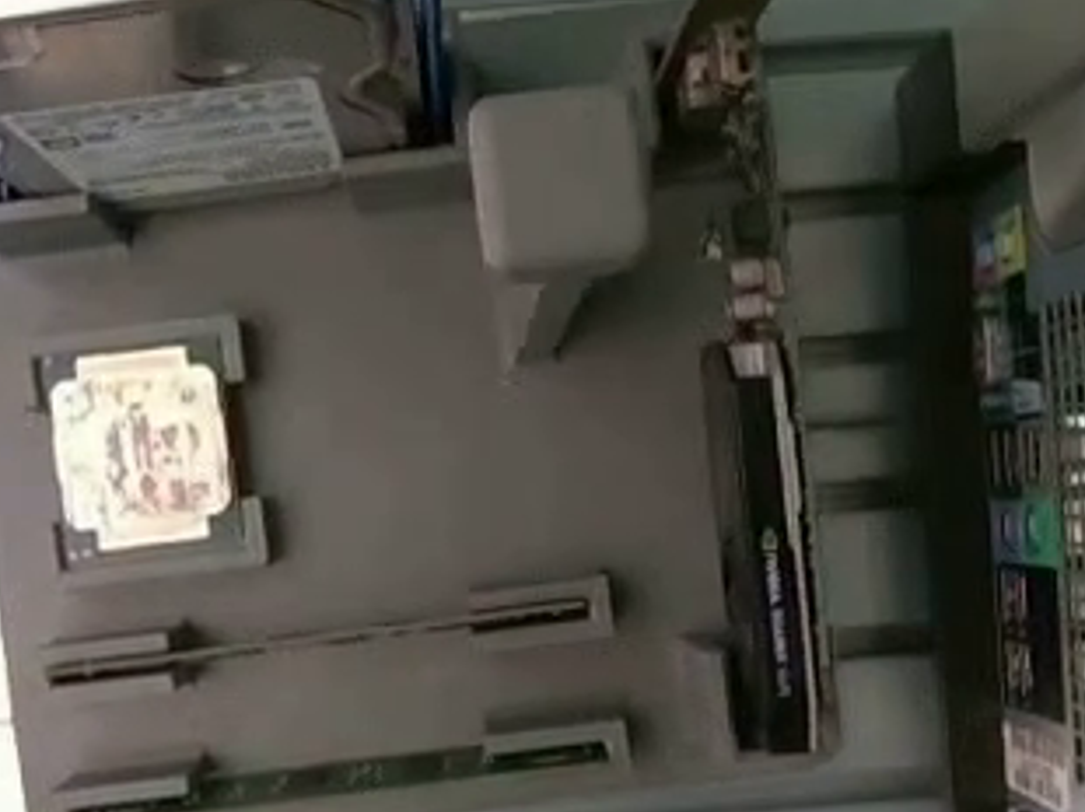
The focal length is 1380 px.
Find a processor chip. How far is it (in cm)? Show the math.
Location: (141, 460)
Edge pixels: (129, 354), (153, 545)
Apparent span = √((153 − 129)² + (545 − 354)²) = 193 px
Physical span ≈ 4.9 cm
Distance from the camera = focal length × physical span ÷ apparent span = 1380 × 4.9 ÷ 193 = 35.0 cm
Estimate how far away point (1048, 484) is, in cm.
32.2
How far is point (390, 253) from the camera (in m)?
0.361
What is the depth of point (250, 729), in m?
0.363
